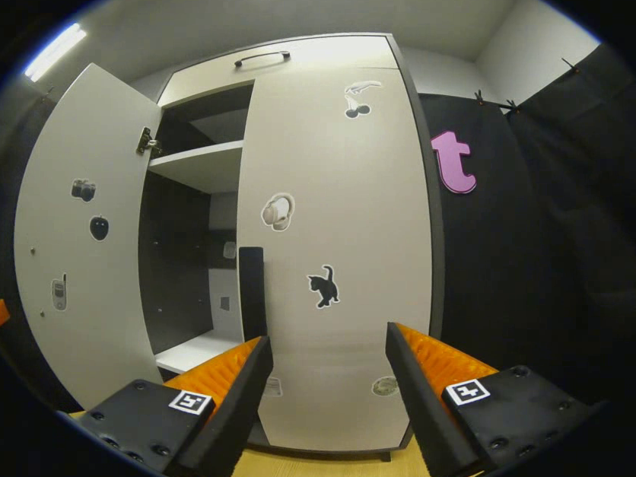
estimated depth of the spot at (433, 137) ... 81.5 centimeters
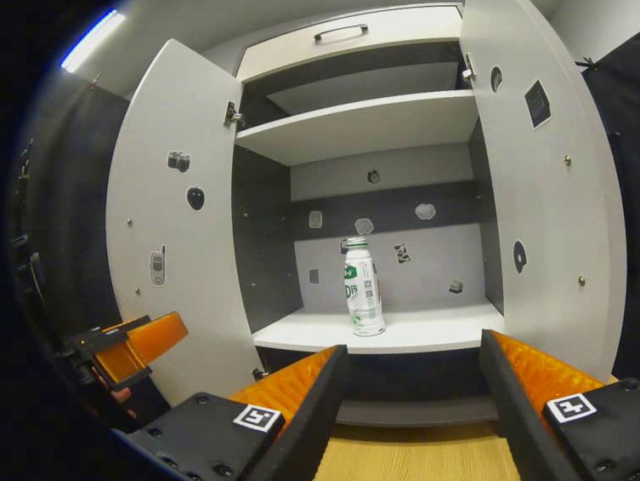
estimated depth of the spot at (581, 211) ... 10.9 centimeters
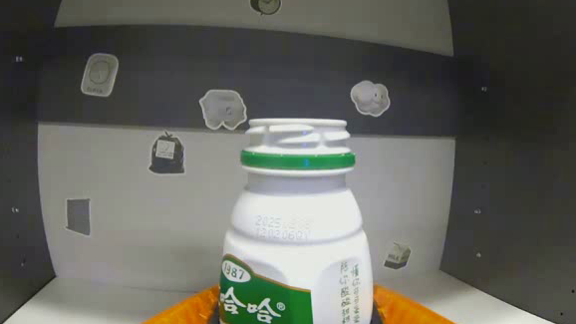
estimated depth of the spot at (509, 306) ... 25.7 centimeters
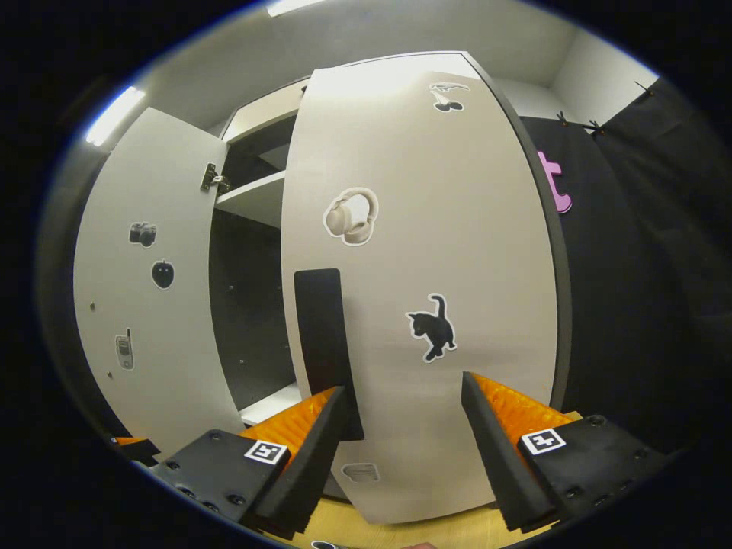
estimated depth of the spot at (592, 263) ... 56.2 centimeters
